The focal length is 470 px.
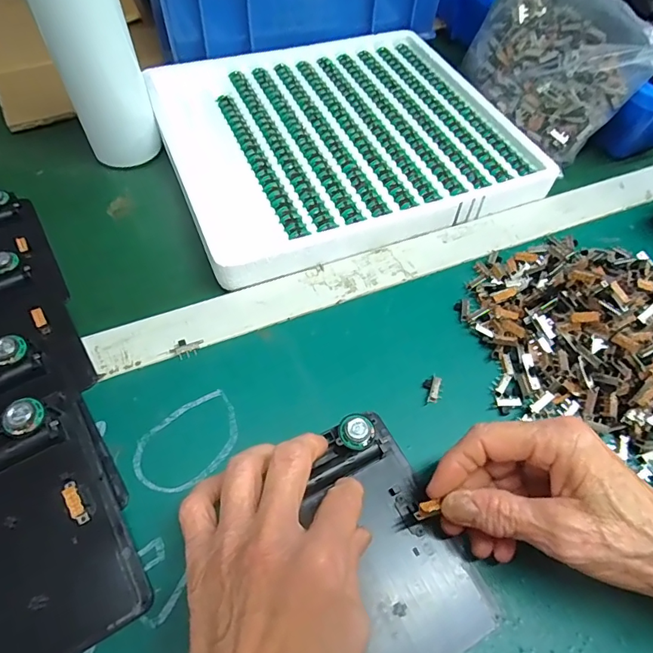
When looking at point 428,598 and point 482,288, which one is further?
point 482,288

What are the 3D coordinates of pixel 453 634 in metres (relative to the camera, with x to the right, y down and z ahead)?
(0.065, 0.158, 0.239)

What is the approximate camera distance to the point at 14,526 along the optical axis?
240 millimetres

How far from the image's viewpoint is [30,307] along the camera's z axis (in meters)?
0.33

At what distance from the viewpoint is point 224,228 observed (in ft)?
1.19

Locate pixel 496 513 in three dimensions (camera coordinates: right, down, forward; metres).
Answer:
(0.083, 0.092, 0.228)

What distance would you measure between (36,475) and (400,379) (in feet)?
0.73

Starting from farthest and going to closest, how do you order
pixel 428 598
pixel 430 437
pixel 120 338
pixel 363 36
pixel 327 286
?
pixel 363 36
pixel 327 286
pixel 120 338
pixel 430 437
pixel 428 598

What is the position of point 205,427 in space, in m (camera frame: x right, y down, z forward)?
(-0.077, 0.064, 0.296)

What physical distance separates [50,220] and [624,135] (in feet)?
1.82

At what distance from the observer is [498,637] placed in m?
0.24

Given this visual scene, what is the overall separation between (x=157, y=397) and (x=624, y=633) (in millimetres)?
295

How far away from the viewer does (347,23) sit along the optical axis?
1.795 ft

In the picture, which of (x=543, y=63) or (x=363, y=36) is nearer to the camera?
(x=543, y=63)

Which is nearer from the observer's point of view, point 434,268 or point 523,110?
point 434,268

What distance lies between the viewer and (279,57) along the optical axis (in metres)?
0.53

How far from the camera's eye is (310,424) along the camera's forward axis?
30.1 cm

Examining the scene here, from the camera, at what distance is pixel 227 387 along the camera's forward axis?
309mm

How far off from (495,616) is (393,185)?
0.32 metres

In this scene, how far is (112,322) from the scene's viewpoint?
340 millimetres

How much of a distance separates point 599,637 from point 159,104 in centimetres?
52.5

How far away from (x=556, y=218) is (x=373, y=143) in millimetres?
181

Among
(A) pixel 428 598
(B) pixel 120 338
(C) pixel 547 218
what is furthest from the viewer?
(C) pixel 547 218
